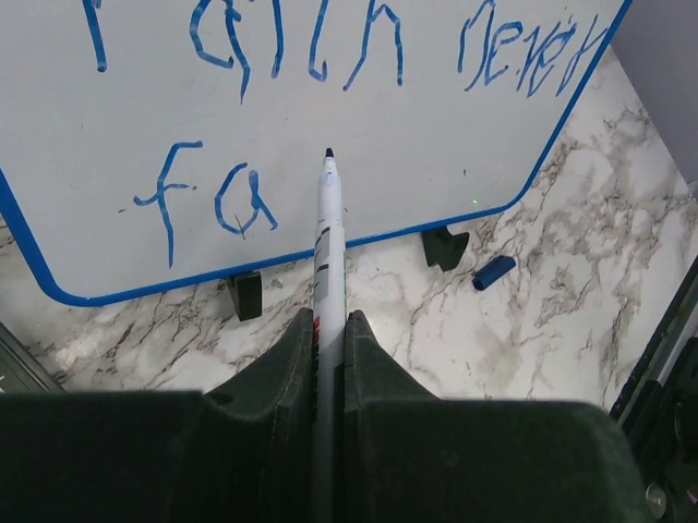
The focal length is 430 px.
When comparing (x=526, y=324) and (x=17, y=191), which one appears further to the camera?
(x=526, y=324)

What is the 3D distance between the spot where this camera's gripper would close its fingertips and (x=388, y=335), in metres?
0.148

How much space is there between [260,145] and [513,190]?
19.3cm

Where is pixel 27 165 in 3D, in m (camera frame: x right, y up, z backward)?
(-0.113, 0.035, -0.147)

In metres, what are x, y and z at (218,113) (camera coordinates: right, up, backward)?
(-0.052, 0.060, -0.166)

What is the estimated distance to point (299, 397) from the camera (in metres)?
0.087

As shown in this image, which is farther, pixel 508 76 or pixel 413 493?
pixel 508 76

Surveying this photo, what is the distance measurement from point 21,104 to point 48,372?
0.422ft

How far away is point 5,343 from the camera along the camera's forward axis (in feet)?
0.588

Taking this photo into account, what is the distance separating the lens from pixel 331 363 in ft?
0.373

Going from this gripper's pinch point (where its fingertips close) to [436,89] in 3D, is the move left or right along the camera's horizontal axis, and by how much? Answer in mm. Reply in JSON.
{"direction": "right", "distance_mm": 48}

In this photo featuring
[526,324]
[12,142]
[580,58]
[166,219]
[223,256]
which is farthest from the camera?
[526,324]

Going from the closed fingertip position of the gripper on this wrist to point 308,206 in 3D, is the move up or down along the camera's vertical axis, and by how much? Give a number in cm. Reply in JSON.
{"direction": "up", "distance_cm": 5.0}

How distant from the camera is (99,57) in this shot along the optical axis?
13.5 centimetres

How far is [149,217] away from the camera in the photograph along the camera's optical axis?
7.23 inches

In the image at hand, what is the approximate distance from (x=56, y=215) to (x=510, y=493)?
7.35 inches

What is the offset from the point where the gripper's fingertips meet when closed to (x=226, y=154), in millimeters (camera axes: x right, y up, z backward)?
(-47, 66, -31)

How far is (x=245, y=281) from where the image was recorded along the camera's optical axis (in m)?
0.218

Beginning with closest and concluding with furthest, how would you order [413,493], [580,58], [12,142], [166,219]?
[413,493]
[12,142]
[166,219]
[580,58]

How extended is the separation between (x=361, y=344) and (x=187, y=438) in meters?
0.071

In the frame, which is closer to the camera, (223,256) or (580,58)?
(223,256)

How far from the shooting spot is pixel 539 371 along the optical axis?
1.154ft

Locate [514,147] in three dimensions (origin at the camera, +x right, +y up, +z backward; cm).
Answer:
(10.2, 7.5, -26.7)

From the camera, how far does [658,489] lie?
38.3 cm

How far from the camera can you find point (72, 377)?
0.205 metres

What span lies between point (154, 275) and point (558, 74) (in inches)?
9.62

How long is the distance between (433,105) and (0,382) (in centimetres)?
23.1
